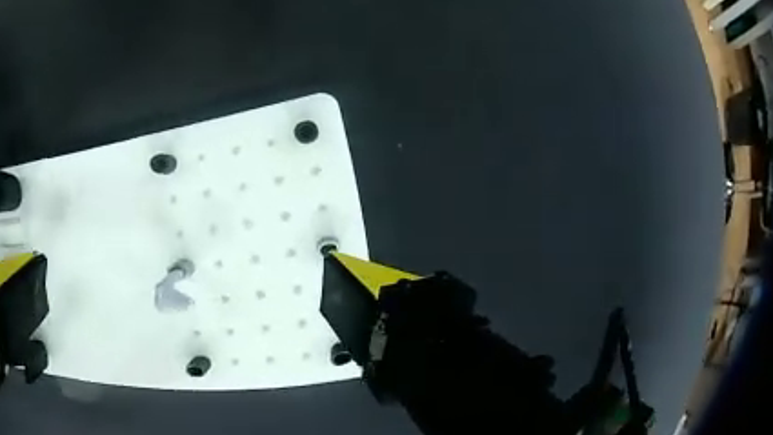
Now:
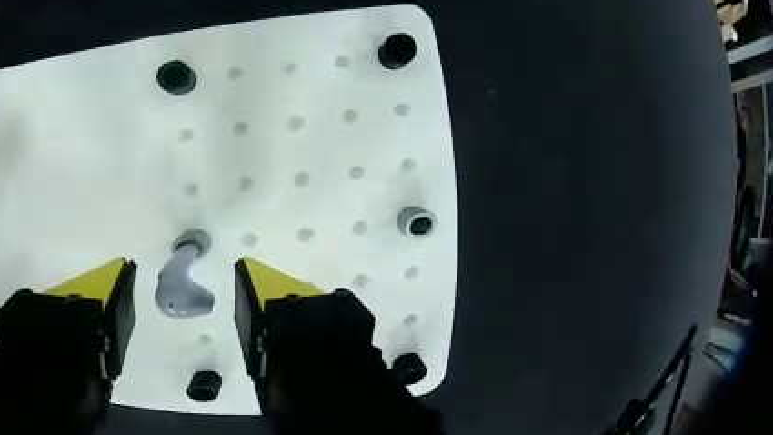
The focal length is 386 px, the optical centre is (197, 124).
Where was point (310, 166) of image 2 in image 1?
[254, 214]
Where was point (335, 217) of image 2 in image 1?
[273, 247]
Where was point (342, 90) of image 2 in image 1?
[273, 162]
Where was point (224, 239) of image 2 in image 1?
[202, 265]
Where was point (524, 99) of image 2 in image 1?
[428, 146]
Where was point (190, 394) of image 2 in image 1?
[188, 372]
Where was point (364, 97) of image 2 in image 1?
[288, 165]
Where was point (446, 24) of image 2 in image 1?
[355, 99]
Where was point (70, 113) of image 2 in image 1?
[98, 188]
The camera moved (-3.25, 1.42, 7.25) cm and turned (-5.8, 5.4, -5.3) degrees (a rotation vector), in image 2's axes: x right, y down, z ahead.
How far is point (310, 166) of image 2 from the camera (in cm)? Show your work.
Match in image 1: (254, 214)
Lens distortion: small
Without the rotation = (254, 214) rotated by (5.8, -5.4, 5.3) degrees = (210, 176)
Parallax in x = 210 - 310 = -100 px
Pixels from centre = 210 - 197 = 13 px
Depth = (focal length * move right - pixels from centre * move ahead) / parallax = (386 * (-3.25) - 13 * 7.25) / (-100) = (-1254.5 - 94.25) / (-100) = -1348.75 / (-100) = 13.5 cm
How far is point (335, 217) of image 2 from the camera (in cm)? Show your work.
Match in image 1: (273, 247)
Lens distortion: too large to triangulate
Depth by eye ≈ 12.6 cm
